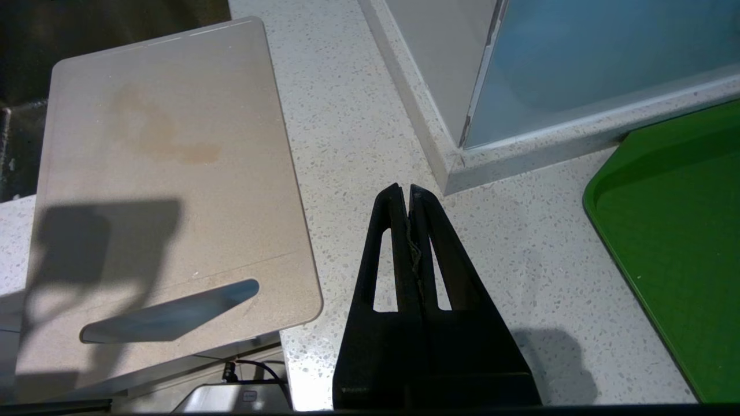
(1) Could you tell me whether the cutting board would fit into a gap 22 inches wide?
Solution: yes
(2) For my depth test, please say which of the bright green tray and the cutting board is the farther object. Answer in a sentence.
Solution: Ranking the bright green tray and the cutting board by depth, the farther comes out as the cutting board.
